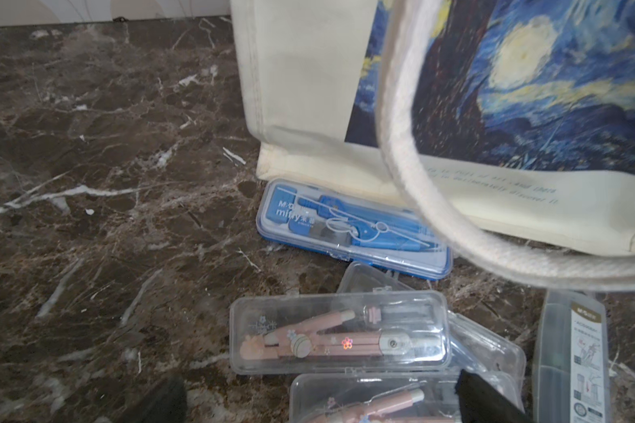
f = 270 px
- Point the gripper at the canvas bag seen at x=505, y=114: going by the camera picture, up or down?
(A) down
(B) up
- (B) up
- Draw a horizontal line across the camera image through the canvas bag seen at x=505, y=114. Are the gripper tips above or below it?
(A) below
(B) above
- (A) below
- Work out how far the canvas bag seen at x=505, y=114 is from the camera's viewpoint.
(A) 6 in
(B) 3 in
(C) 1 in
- (A) 6 in
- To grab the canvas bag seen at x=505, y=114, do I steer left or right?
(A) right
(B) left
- (A) right
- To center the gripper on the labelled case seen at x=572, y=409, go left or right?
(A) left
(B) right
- (B) right
